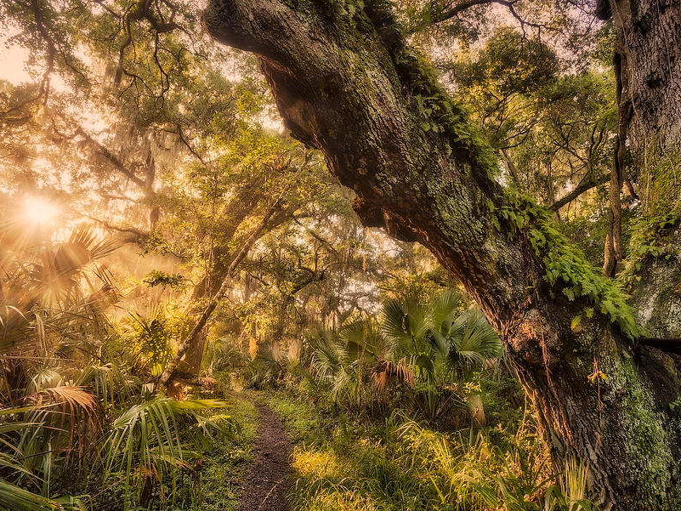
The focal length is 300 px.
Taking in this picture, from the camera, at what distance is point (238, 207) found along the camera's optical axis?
738 centimetres

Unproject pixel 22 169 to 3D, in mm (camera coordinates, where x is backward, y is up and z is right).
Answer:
(-9489, 2693, -9958)

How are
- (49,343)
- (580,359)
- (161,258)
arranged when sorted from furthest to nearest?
1. (161,258)
2. (49,343)
3. (580,359)

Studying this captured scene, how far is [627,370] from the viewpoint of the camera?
2230mm

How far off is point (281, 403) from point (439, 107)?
9.89 meters

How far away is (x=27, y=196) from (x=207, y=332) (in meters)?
7.62

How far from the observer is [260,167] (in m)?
6.09

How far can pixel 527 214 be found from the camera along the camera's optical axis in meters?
2.65

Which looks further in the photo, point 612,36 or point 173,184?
point 173,184

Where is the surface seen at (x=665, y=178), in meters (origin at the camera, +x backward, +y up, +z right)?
(-2.48, 0.65, 2.75)

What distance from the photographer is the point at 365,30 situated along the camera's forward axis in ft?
8.86

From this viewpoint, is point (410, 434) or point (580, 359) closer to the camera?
point (580, 359)

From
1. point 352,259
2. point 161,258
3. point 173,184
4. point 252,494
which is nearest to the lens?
point 252,494

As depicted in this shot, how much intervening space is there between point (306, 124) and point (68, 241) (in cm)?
269

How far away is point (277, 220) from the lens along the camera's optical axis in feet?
25.2

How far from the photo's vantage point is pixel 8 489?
4.90ft

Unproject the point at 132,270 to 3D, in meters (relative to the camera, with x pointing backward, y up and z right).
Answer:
(-10.61, -0.54, -7.32)

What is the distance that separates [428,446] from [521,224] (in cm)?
354

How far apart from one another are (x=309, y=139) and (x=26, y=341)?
3048 millimetres

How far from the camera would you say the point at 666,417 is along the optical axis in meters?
2.12

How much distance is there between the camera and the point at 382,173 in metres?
2.45

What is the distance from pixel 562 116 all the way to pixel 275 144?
5.87m

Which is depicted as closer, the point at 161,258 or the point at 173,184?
the point at 173,184
